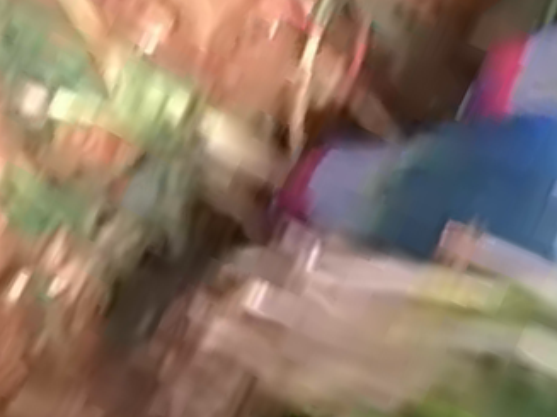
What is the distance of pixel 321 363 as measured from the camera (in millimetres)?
1465

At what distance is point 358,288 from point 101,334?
0.48m

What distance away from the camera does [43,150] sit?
1.91 metres

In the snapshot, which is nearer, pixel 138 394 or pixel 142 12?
pixel 138 394

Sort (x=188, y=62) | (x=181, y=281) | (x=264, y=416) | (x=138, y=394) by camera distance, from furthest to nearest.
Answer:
(x=188, y=62)
(x=181, y=281)
(x=138, y=394)
(x=264, y=416)

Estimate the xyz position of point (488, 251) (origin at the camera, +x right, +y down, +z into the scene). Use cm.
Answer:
(27.2, 5.5, 149.0)

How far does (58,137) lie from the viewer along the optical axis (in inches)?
76.20

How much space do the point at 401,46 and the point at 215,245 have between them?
75.9cm

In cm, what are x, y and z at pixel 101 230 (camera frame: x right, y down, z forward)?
(-29.0, 3.6, 187.0)

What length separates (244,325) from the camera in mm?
1536

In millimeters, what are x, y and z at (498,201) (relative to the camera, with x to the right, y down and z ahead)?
(290, -9, 1515)

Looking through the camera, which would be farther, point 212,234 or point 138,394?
point 212,234

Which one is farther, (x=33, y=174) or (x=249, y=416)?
(x=33, y=174)

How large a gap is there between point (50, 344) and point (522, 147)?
2.488 ft

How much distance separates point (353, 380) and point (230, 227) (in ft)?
1.84

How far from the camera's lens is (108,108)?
198.0 cm

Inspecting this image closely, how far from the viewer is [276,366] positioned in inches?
58.79

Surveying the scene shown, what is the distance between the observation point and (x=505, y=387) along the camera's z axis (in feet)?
4.36

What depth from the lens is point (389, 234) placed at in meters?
1.64

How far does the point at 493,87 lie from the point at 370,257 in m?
0.56

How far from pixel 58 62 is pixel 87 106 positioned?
0.298 ft

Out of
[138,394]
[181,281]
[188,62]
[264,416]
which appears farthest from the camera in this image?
[188,62]

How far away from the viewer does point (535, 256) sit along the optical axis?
1.45 m
